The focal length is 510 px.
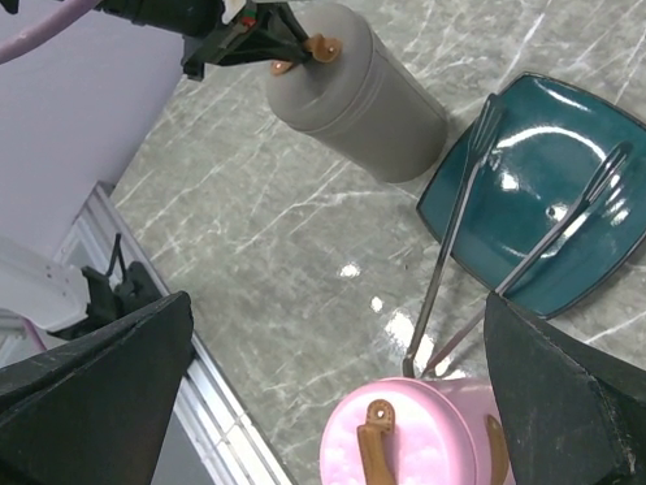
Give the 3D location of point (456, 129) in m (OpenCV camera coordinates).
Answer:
(0.138, -0.117, 0.520)

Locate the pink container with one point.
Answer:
[428, 473]

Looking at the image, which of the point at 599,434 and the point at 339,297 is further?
the point at 339,297

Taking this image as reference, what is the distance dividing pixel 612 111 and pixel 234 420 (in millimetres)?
519

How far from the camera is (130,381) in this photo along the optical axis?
11.3 centimetres

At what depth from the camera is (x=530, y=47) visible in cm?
49.0

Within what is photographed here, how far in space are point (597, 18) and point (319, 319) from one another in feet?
1.340

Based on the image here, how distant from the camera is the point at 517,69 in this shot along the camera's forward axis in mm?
493

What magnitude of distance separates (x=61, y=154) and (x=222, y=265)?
35.4cm

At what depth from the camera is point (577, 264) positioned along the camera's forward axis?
409mm

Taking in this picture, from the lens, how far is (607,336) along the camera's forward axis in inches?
15.89

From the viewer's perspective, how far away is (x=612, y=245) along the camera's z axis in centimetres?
39.7

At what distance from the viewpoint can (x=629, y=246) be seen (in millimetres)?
389

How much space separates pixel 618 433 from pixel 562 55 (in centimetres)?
48.6

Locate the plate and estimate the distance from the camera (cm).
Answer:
(577, 181), 42.5 cm

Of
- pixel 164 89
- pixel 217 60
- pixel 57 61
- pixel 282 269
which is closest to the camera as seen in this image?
pixel 217 60

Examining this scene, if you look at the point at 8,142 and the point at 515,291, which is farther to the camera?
the point at 8,142

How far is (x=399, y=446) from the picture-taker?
0.318 m

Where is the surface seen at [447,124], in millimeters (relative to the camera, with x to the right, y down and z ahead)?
(130, -123, 527)
